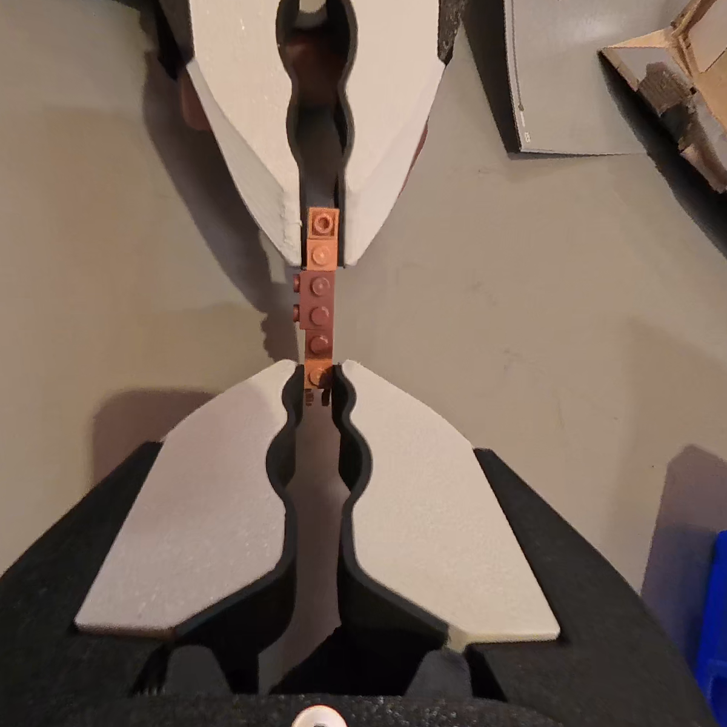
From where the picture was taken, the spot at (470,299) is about 8.5 in away.
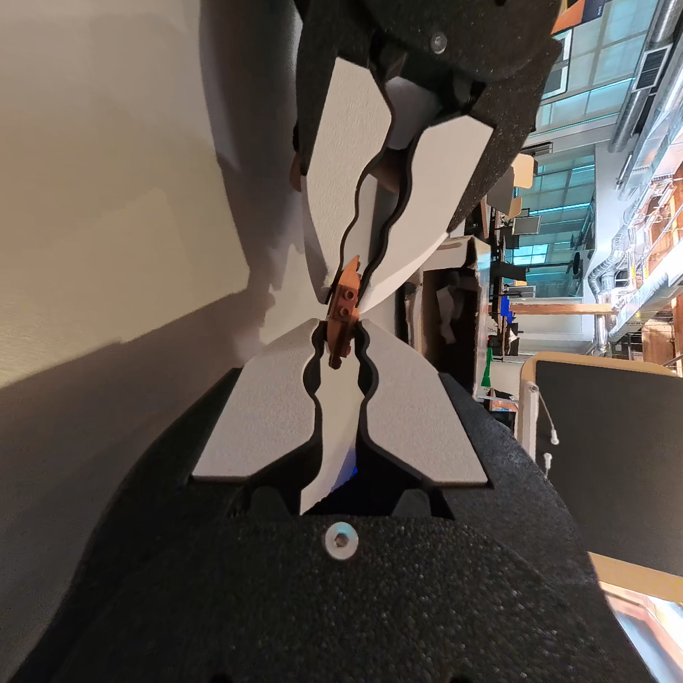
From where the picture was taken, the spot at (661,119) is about 164.0 in away.
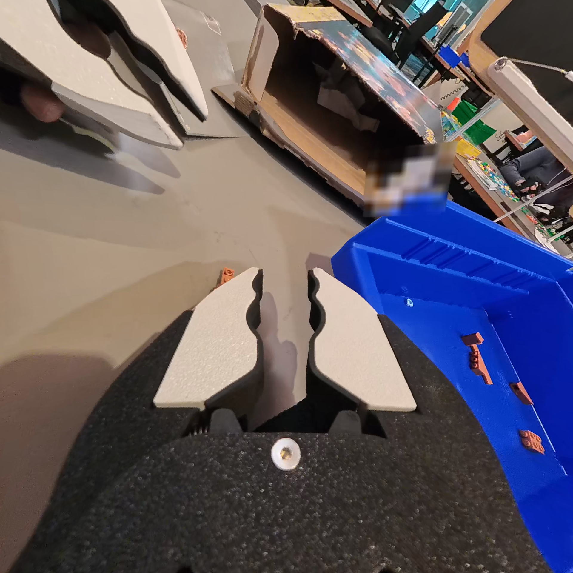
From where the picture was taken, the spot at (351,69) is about 10.3 in away.
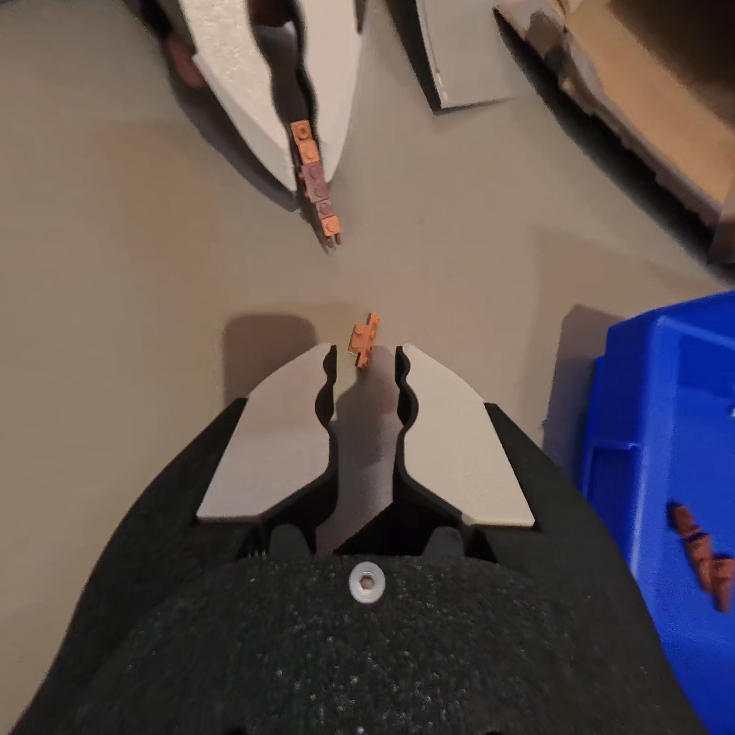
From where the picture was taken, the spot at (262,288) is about 6.8 in away.
